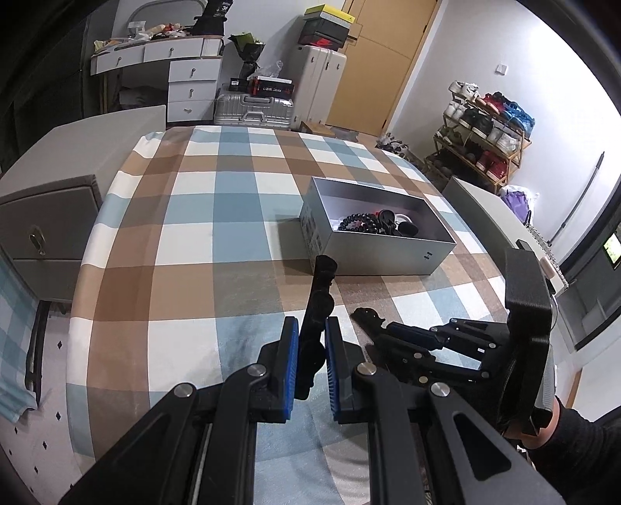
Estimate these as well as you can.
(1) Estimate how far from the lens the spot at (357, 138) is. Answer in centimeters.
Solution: 202
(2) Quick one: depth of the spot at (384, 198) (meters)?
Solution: 0.31
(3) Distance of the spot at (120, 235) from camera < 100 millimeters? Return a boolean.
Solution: False
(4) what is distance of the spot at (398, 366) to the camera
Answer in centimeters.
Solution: 19
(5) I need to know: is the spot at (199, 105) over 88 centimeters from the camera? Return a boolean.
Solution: True
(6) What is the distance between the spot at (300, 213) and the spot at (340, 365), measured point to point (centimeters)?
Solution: 25
